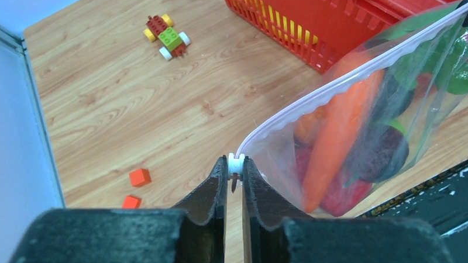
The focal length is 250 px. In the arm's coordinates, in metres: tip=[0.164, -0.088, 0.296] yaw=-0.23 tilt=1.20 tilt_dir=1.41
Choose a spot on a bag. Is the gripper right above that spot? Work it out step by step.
Bag: pixel (350, 135)
Where the gripper would land: (267, 194)
Error right in the picture ≈ 0.085 m
Error up in the picture ≈ 0.034 m
Picture right, in the arm's axes = (cos(yaw), sin(yaw)) = (cos(-0.23), sin(-0.23)) = (0.974, -0.228)
Picture up, in the arm's axes = (-sin(yaw), cos(yaw)) = (0.228, 0.974)
Move = error right * picture right + error up * picture up = 0.085 * (0.974, -0.228) + 0.034 * (0.228, 0.974) = (0.091, 0.014) m
Goal = tip + move = (0.164, -0.088) + (0.091, 0.014) = (0.255, -0.074) m
Length of the move = sqrt(0.091^2 + 0.014^2) = 0.092 m
Lined up (within 0.02 m)? 0.092 >= 0.02, so no
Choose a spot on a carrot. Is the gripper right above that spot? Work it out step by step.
Carrot: pixel (329, 158)
Where the gripper would land: (267, 194)
Error right in the picture ≈ 0.069 m
Error up in the picture ≈ 0.019 m
Picture right, in the arm's axes = (cos(yaw), sin(yaw)) = (cos(-0.23), sin(-0.23)) = (0.974, -0.228)
Picture up, in the arm's axes = (-sin(yaw), cos(yaw)) = (0.228, 0.974)
Move = error right * picture right + error up * picture up = 0.069 * (0.974, -0.228) + 0.019 * (0.228, 0.974) = (0.072, 0.003) m
Goal = tip + move = (0.164, -0.088) + (0.072, 0.003) = (0.236, -0.085) m
Length of the move = sqrt(0.072^2 + 0.003^2) = 0.072 m
Lined up (within 0.02 m)? 0.072 >= 0.02, so no
